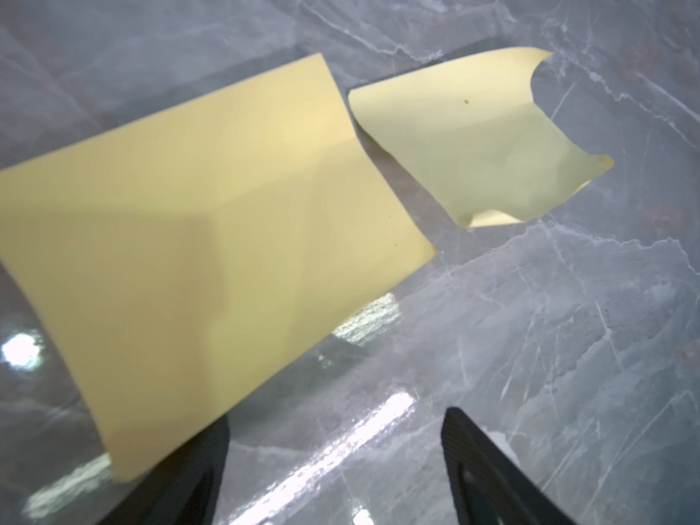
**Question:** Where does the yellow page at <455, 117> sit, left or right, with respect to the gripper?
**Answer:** Right.

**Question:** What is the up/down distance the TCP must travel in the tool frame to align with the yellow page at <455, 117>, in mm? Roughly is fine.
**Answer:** Up 81 mm.

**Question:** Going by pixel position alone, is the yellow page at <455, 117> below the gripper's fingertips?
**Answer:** No.

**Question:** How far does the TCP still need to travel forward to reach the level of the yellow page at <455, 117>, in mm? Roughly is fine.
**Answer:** 78 mm.

